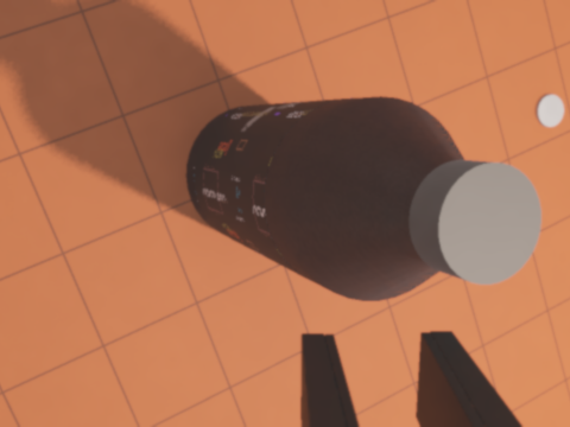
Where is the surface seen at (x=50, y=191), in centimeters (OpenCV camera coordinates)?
(-10.3, -1.0, 30.2)

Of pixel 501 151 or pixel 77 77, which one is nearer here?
pixel 77 77

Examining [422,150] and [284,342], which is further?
[284,342]

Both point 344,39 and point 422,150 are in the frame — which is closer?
point 422,150

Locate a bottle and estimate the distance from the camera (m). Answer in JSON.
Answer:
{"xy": [361, 196], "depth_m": 0.192}

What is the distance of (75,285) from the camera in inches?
12.23

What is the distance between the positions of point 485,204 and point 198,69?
0.18 m

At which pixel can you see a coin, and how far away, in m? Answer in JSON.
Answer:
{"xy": [550, 110], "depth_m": 0.394}

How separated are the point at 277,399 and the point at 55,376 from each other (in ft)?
0.36

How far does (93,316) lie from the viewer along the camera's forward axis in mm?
315

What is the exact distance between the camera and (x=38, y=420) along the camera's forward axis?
31.2 centimetres

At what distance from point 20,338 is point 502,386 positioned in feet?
0.88

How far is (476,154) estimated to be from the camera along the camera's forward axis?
0.38 metres

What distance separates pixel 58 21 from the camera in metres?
0.29

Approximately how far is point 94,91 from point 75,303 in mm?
95

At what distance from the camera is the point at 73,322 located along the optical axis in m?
0.31

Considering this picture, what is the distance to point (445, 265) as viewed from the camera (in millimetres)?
169

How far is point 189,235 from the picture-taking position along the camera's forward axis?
32.7cm

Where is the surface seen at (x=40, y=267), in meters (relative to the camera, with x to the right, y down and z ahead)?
(-0.108, 0.024, 0.304)
